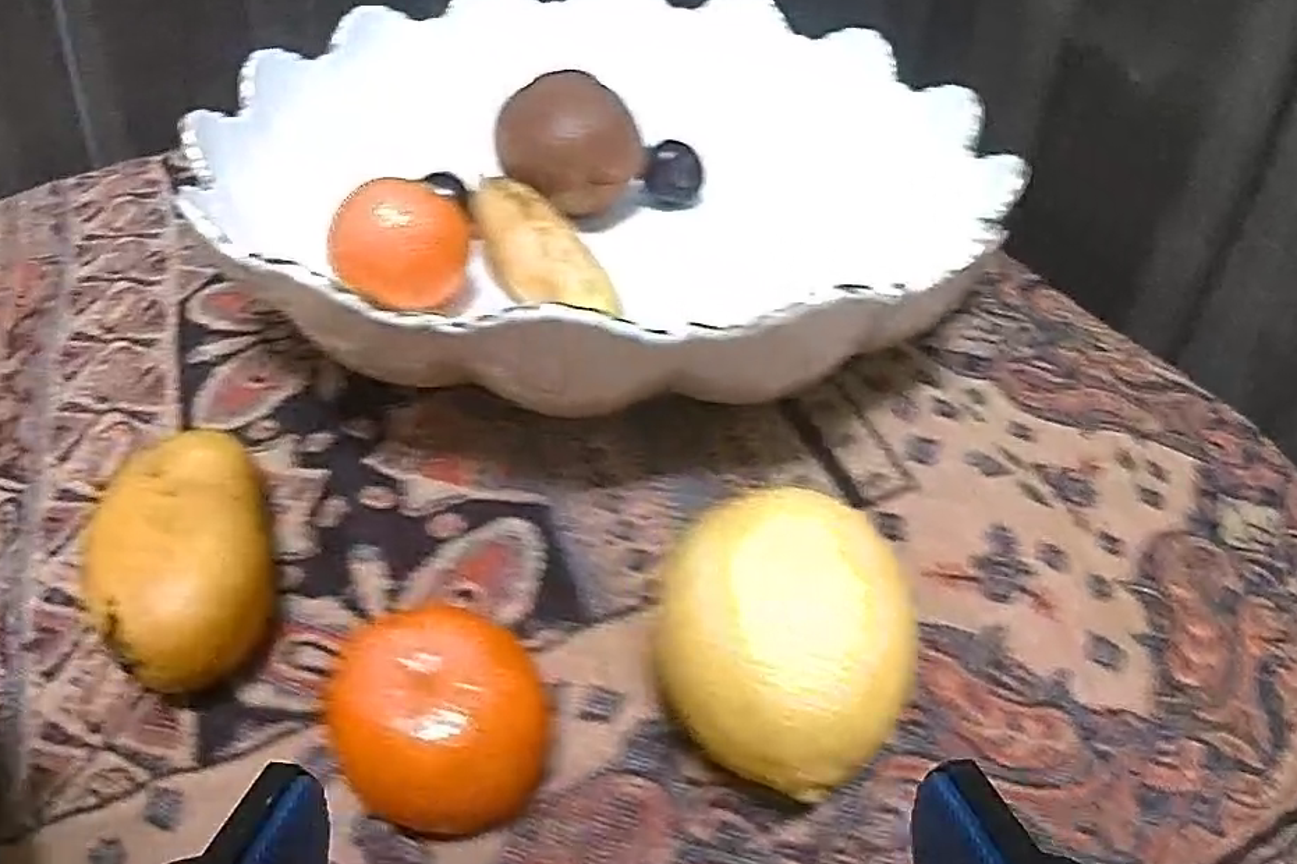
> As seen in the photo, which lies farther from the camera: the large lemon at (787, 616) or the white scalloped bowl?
white scalloped bowl
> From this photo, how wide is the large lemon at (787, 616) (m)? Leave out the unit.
0.054
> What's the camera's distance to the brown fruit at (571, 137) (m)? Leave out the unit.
0.283
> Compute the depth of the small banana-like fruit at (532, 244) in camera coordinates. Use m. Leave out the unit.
0.254
